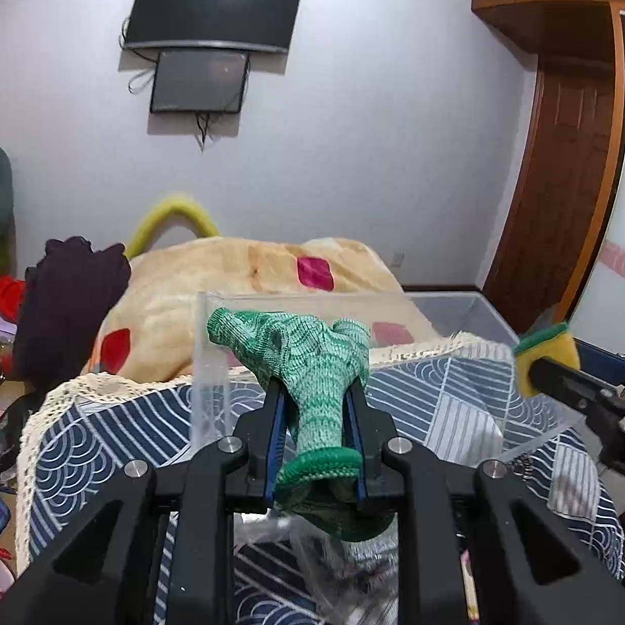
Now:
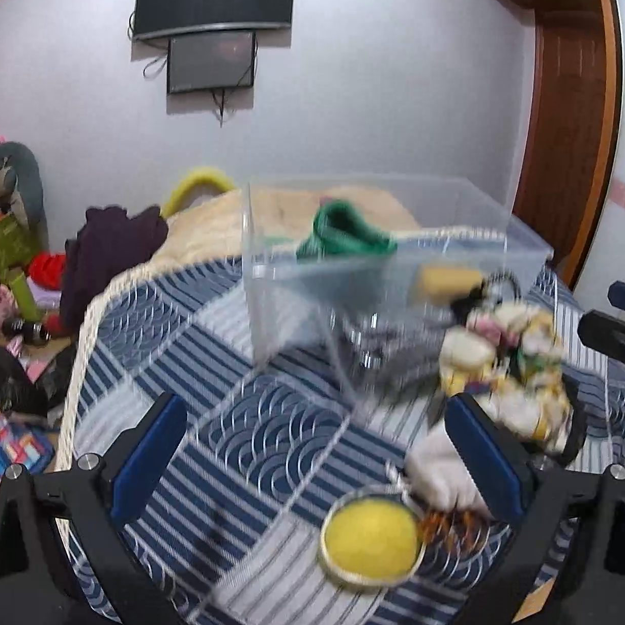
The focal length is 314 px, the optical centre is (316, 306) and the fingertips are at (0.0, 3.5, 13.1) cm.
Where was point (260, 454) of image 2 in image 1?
out of view
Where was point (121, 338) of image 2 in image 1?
[61, 499]
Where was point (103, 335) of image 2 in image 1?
[42, 486]
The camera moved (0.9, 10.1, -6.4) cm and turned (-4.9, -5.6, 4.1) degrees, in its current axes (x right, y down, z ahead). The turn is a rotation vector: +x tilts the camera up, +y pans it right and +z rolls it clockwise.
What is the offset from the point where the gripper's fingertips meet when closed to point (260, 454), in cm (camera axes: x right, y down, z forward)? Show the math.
Match in image 1: out of view, so can't triangulate
Depth ≈ 16.9 cm
Right of the camera ≈ -3.3 cm
Down from the camera ≈ 8.7 cm
From the fingertips = (right, down, depth) − fingertips = (-3.3, 8.7, 16.9) − (0.0, 3.5, 13.1) = (-3.3, 5.2, 3.8) cm
Between the fingers? no
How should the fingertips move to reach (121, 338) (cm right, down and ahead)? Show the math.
Match in image 1: (61, 499)
Lens distortion: too large to triangulate
Depth ≈ 22.0 cm
Right of the camera ≈ -16.0 cm
Down from the camera ≈ 2.6 cm
From the fingertips = (right, down, depth) − fingertips = (-16.0, 2.6, 22.0) − (0.0, 3.5, 13.1) = (-16.0, -0.9, 8.9) cm
Between the fingers? no
